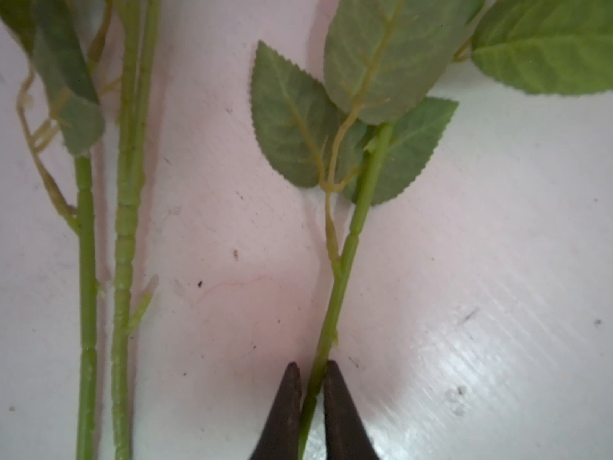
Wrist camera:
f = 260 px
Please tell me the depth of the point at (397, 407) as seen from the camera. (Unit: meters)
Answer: The point at (397, 407) sits about 0.096 metres away.
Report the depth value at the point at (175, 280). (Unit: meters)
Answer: Depth: 0.101 metres.
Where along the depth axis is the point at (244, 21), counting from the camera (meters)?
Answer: 0.101 metres, roughly.
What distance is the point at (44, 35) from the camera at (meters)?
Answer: Close to 0.078 metres.
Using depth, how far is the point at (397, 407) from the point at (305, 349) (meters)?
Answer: Around 0.040 metres, point to point.
